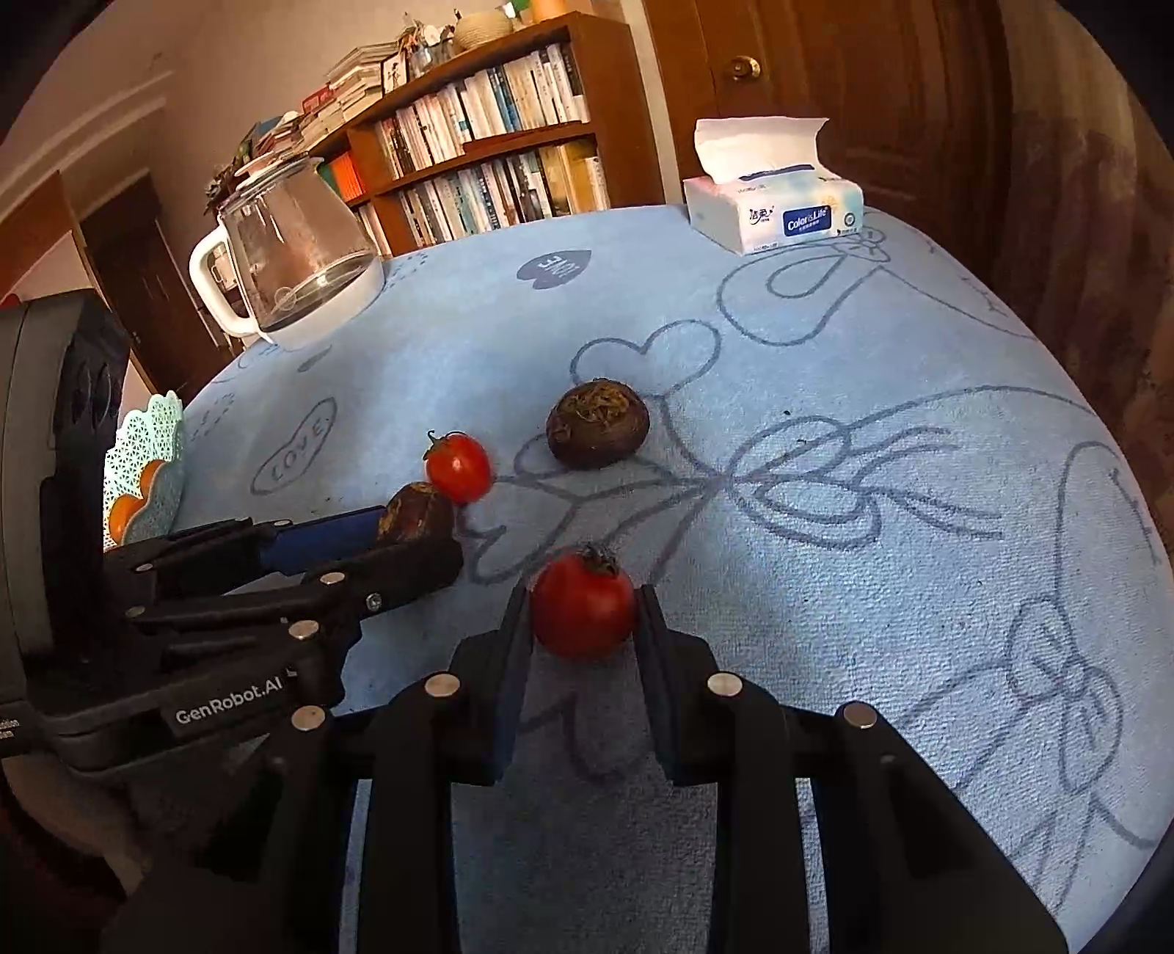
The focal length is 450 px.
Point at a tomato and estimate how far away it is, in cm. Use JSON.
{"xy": [584, 606], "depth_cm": 10.8}
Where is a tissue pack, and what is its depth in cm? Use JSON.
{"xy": [778, 206], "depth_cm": 26.0}
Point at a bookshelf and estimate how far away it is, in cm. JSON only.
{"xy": [485, 147], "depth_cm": 86.0}
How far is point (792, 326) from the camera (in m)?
0.211
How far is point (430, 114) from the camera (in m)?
0.871
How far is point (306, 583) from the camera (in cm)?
10.1
